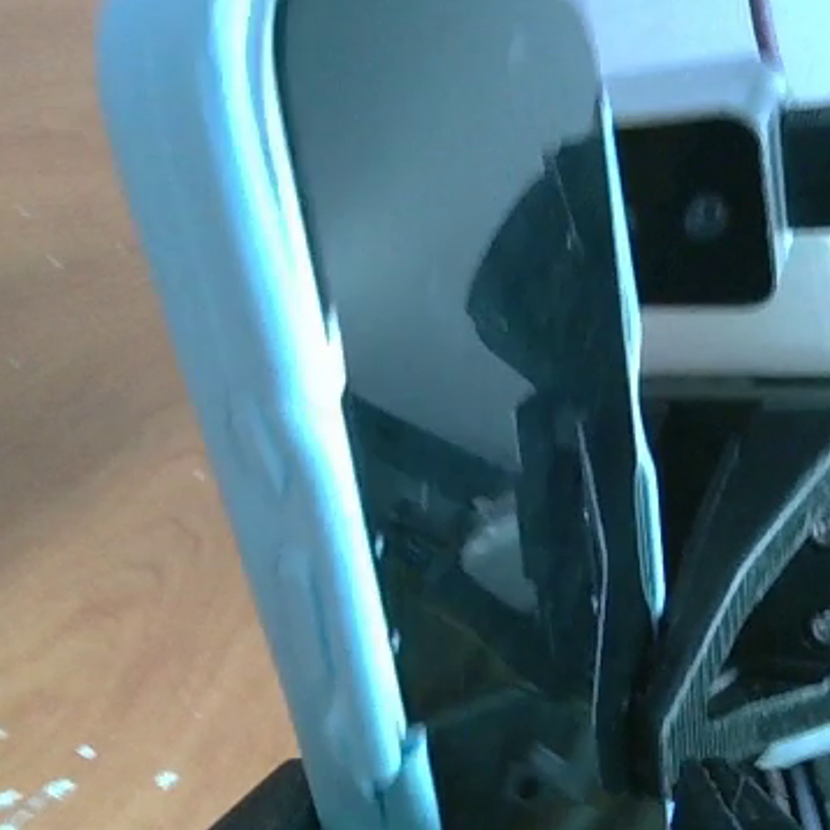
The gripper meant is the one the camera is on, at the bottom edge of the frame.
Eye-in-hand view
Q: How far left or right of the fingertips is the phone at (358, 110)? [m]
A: left: 0.012
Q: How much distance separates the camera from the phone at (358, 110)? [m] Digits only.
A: 0.068
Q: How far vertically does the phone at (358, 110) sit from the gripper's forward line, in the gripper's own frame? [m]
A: up: 0.068
